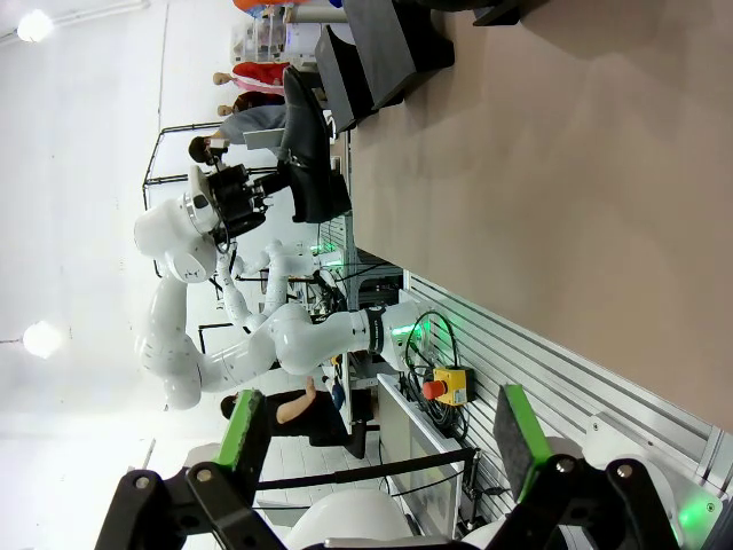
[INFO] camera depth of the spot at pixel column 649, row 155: 25.4cm
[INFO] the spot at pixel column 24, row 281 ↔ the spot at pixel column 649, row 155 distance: 617.2cm
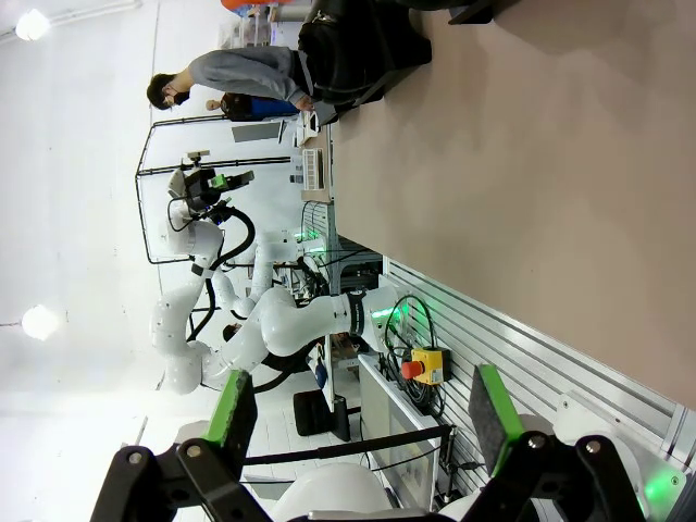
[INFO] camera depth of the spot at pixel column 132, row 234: 464.1cm
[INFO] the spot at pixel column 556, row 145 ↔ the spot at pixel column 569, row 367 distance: 32.4cm
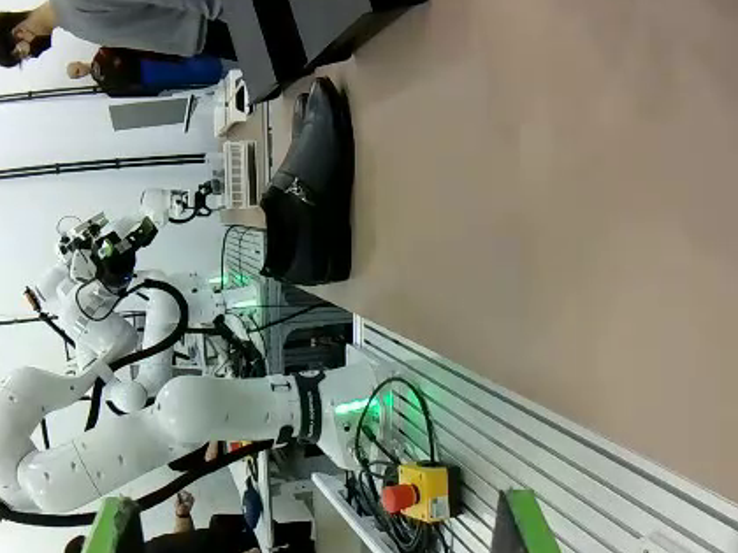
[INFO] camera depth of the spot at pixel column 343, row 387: 109.3cm
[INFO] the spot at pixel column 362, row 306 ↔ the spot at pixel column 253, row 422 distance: 35.9cm
